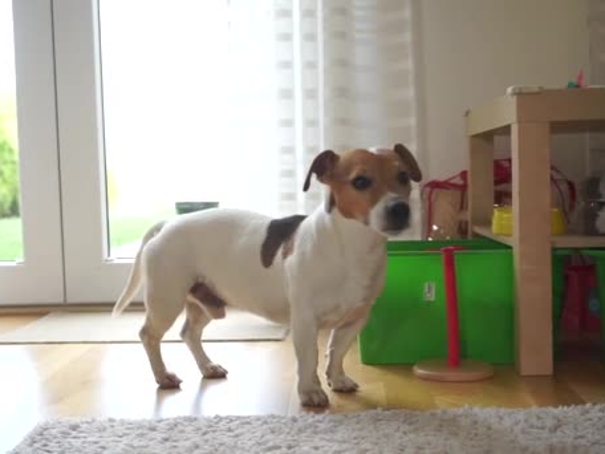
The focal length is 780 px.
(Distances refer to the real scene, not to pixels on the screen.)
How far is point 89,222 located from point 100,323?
0.44 m

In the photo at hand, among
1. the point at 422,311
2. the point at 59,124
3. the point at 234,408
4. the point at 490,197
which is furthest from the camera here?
the point at 59,124

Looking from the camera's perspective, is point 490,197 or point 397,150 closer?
point 397,150

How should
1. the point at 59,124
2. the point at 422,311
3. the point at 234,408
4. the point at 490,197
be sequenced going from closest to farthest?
the point at 234,408
the point at 422,311
the point at 490,197
the point at 59,124

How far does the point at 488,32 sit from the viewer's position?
258 centimetres

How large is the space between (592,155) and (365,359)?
1046mm

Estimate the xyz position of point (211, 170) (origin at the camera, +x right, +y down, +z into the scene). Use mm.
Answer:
(-333, -206, 2855)

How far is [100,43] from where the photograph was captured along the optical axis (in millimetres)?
2799

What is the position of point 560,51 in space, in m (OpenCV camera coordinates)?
(0.84, -0.57, 2.55)

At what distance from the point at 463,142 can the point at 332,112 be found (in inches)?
19.2

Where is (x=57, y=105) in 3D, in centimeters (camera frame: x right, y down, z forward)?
(-87, -43, 277)

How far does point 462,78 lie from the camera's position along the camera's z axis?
8.53ft

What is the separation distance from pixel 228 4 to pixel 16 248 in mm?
1233

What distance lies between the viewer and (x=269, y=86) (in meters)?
2.46

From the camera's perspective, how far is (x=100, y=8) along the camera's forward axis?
2.79 m

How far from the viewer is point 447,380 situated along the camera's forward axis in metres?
1.75

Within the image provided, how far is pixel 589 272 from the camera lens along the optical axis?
2206 millimetres

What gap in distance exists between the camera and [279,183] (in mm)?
2462

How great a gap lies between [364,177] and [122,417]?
2.20 feet

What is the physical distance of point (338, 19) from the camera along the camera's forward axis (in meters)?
2.40

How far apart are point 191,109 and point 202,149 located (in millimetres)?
148

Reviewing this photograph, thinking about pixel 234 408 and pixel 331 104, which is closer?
pixel 234 408
